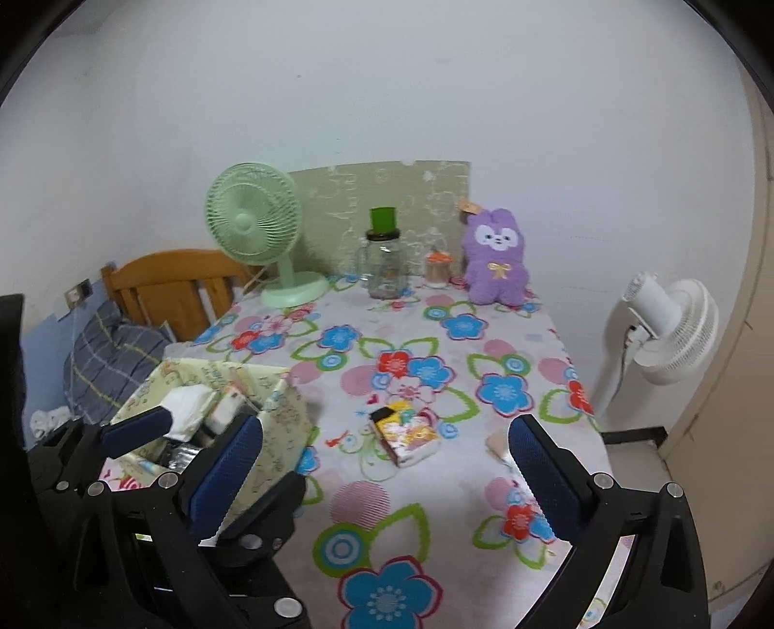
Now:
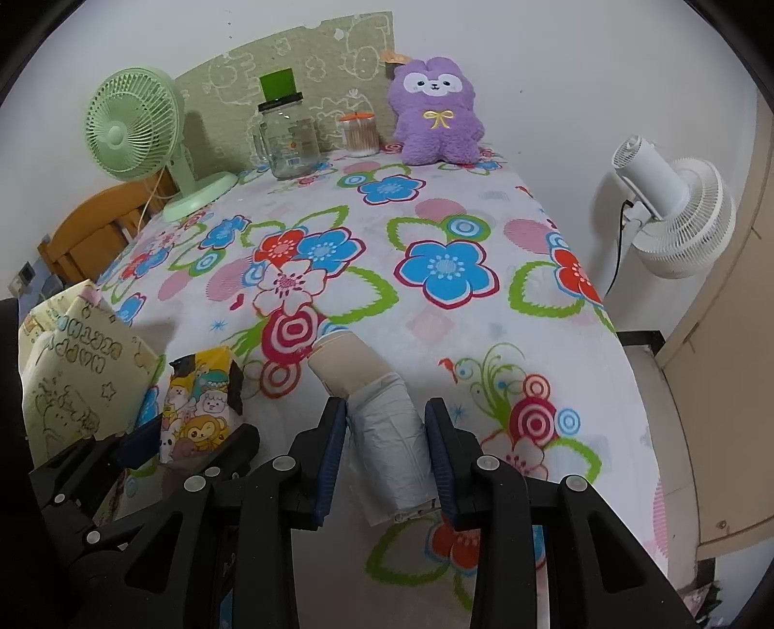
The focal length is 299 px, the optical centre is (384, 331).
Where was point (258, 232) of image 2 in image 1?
[372, 347]
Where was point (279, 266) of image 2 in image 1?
[399, 379]
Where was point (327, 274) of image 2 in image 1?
[433, 389]
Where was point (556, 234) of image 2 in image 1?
[571, 369]
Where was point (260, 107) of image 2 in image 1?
[369, 236]
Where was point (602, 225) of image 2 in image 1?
[611, 342]
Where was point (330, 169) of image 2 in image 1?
[414, 297]
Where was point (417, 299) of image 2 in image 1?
[490, 411]
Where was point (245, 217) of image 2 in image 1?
[355, 328]
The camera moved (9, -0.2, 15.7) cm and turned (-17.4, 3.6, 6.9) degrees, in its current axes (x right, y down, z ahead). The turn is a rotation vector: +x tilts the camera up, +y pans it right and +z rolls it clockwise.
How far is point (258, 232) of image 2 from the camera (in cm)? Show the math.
Match in image 1: (372, 347)
Lens distortion: too large to triangulate
Depth by eye: about 31.1 cm
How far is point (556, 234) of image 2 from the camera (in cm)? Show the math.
Match in image 1: (571, 369)
Lens distortion: too large to triangulate
Depth by eye: about 25.0 cm
